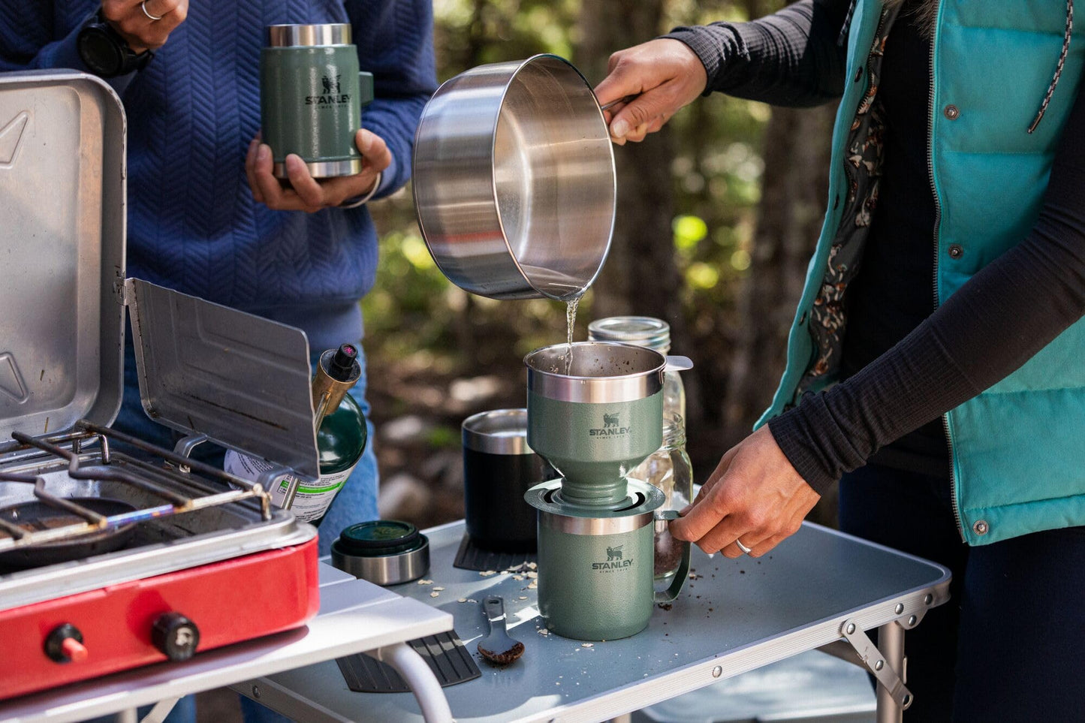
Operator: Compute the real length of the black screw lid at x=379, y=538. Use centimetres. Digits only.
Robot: 6.6
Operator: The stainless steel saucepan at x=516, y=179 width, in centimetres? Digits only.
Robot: 15.8
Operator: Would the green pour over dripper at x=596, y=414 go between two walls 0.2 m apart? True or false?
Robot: true
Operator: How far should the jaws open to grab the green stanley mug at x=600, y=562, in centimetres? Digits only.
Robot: 9.4
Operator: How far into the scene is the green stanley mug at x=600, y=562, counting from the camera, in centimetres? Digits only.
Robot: 128.0
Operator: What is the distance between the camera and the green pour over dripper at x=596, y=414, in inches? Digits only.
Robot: 49.8
